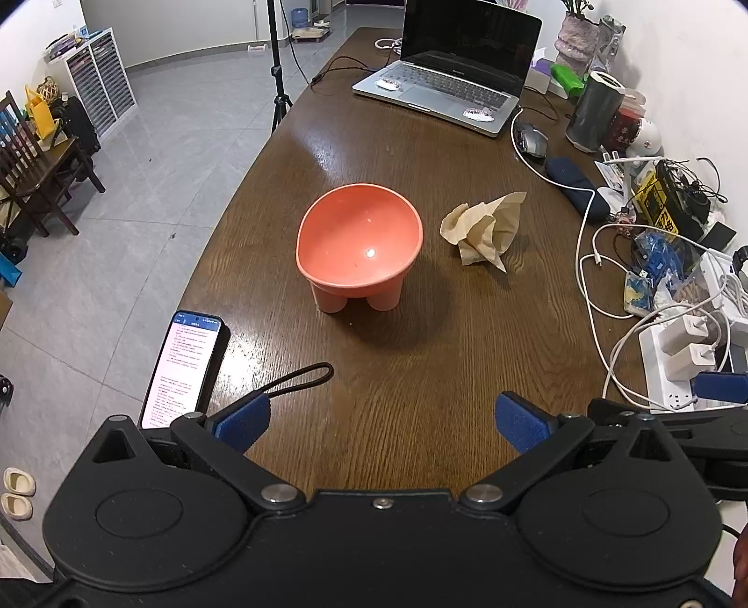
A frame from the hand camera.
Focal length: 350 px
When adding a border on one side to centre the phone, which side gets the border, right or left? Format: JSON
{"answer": "left"}
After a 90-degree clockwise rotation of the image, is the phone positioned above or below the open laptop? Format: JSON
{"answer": "above"}
